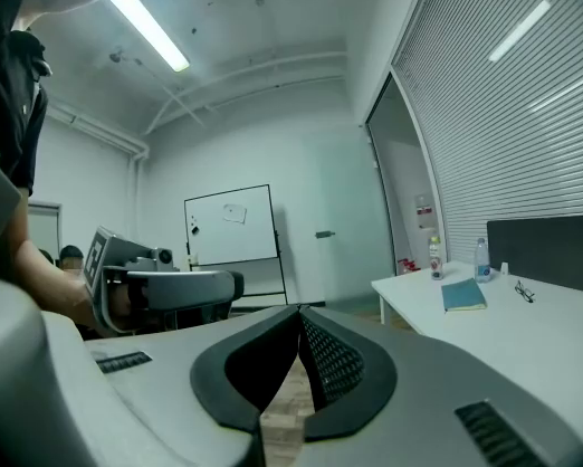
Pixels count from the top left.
distance camera to the surface at <312, 196> - 197 centimeters
the surface at <268, 163> depth value - 223 centimeters
the surface at <163, 266> depth (from camera) - 17 centimeters
the surface at <362, 326> camera depth - 8 centimeters
depth to the surface at <153, 186> - 244 centimeters
depth to the surface at <325, 126> - 212 centimeters
depth to the surface at <302, 83> - 209 centimeters
